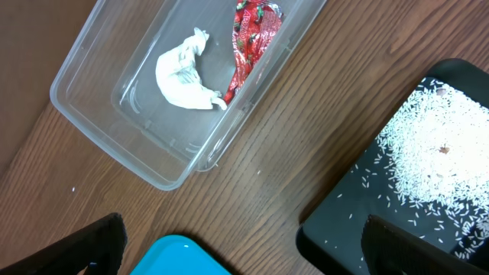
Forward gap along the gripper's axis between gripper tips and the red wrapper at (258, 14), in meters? That'd be 0.250 m.
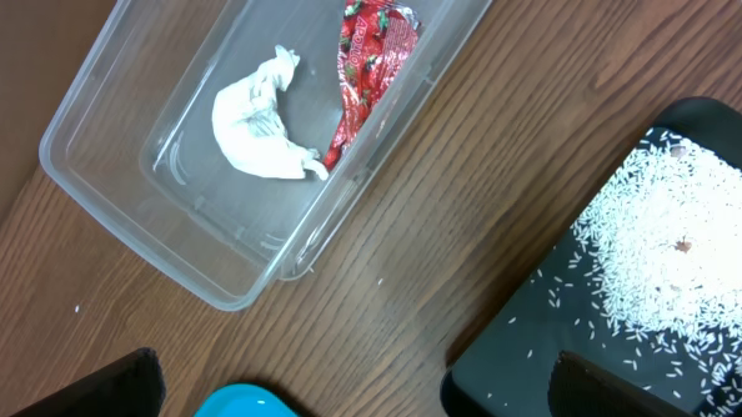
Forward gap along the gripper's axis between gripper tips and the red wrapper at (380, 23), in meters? That'd be 0.251 m.
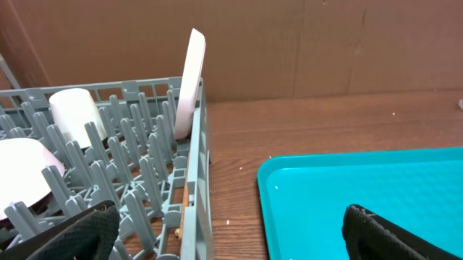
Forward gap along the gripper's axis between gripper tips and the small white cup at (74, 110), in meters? That'd be 0.272 m.
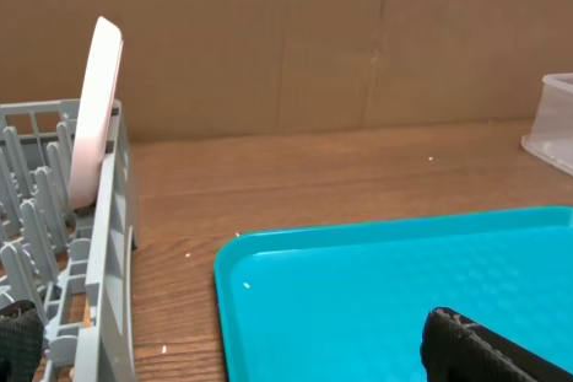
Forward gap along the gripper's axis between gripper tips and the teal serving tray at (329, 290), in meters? That'd be 0.192 m.
